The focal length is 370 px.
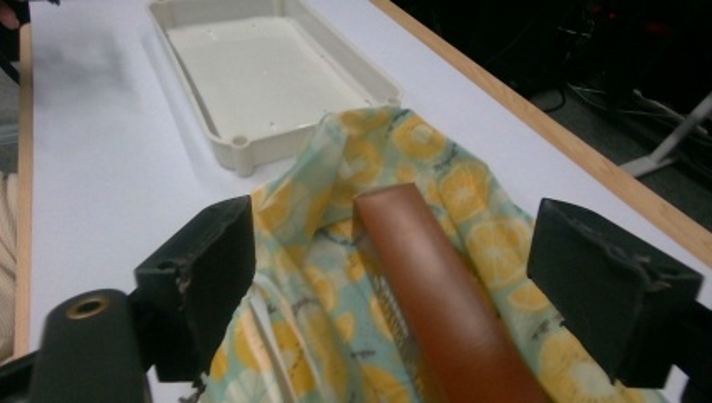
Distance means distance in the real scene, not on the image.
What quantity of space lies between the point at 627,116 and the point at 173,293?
2.132 metres

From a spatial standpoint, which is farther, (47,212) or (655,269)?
(47,212)

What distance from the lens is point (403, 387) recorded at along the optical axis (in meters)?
0.231

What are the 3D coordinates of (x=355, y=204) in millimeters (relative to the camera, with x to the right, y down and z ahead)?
(0, 2, 261)

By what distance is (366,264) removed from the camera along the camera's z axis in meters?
0.270

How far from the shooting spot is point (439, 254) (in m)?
0.233

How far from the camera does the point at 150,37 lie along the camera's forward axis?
484 mm

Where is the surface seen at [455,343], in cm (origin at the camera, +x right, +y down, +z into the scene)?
(5.4, 7.7, 19.7)

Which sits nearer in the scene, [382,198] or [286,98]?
[382,198]

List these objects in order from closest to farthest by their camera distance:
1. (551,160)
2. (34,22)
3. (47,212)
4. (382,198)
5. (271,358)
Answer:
1. (271,358)
2. (382,198)
3. (47,212)
4. (551,160)
5. (34,22)

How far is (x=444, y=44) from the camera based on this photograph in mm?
621

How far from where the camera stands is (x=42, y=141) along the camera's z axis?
33.9 centimetres

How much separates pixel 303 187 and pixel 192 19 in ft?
1.335

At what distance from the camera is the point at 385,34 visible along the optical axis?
1.877 feet

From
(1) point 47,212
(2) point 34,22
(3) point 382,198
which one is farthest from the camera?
(2) point 34,22

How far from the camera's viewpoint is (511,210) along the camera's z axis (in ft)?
0.798

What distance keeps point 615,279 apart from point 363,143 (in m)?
0.263

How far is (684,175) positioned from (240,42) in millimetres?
1785

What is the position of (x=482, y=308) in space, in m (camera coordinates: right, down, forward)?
(0.074, 0.062, 0.211)

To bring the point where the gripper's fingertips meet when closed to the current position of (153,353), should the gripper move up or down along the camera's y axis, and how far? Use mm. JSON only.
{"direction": "down", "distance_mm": 21}

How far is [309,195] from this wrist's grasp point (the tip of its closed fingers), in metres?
0.141

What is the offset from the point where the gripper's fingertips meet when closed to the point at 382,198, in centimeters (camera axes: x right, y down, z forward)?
(1.0, -0.8, 14.7)

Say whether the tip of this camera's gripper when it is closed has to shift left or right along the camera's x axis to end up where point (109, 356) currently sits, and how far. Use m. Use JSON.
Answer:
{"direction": "left", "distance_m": 0.042}

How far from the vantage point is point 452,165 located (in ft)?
0.969

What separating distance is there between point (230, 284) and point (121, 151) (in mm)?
330

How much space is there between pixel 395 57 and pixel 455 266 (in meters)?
0.386

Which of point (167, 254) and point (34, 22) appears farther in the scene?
point (34, 22)
